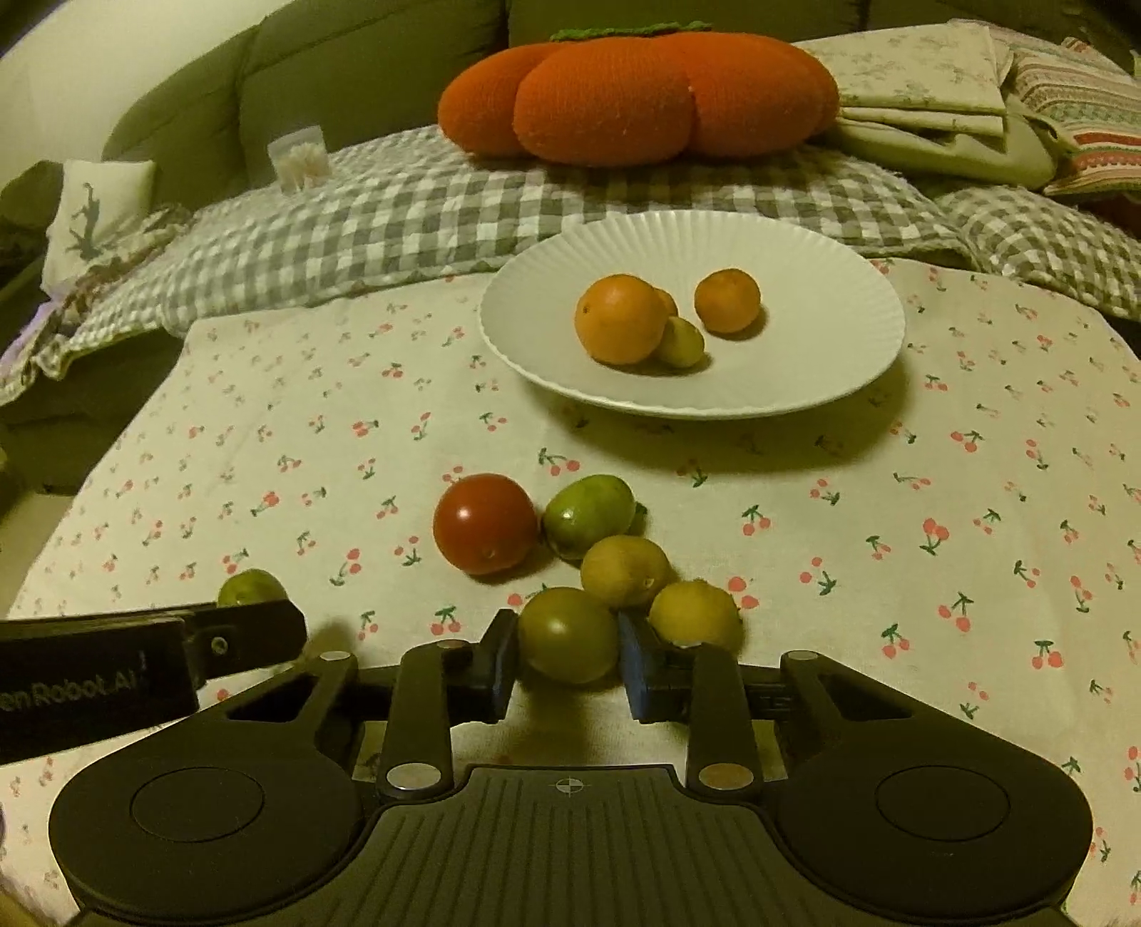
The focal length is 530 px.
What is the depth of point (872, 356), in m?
0.19
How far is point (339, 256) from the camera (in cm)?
37.0
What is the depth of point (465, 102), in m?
0.33
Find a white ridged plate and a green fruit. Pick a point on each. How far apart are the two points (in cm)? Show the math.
White ridged plate: at (833, 329), depth: about 23.2 cm
Green fruit: at (592, 510), depth: about 18.2 cm
Difference across the image: about 15.0 cm
Depth difference = 23.2 - 18.2 = 5.0 cm
Straight-line distance = sqrt(difference across the image^2 + depth difference^2) = sqrt(15.0^2 + 5.0^2) = 15.8 cm
